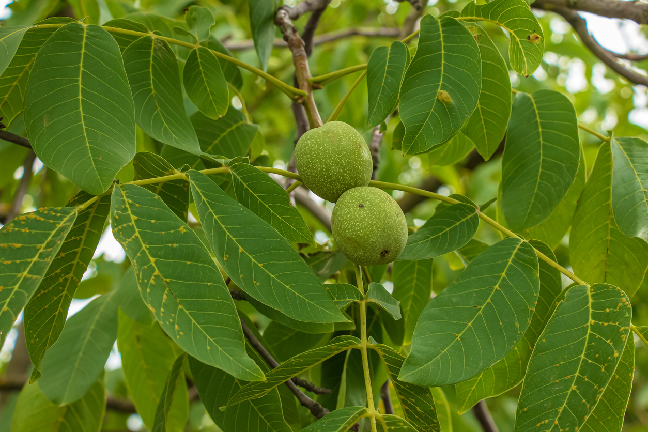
[request] How long is it, the pair of walnuts? Round it. Spell it out.
[reply] Three inches
[request] What's the length of the vector from the pair of walnuts at (x=352, y=194) to the leaf stem at (x=222, y=56)? Round it. Spell it out.
[reply] Six inches
[request] Looking at this picture, how long is the green leaf at (x=179, y=280)? Round it. Spell it out.
[reply] Four inches
[request] Which is at less depth: the green walnut at (x=333, y=160) or the green leaf at (x=179, y=280)?
[reply] The green leaf
[request] Measured side to side, is the green walnut at (x=333, y=160) larger than 4.3 inches? (Y/N)
[reply] N
[request] When you look at this photo, can you tell me which of the two, the pair of walnuts or the leaf stem at (x=222, y=56), is positioned farther away from the camera that took it?
[reply] The leaf stem
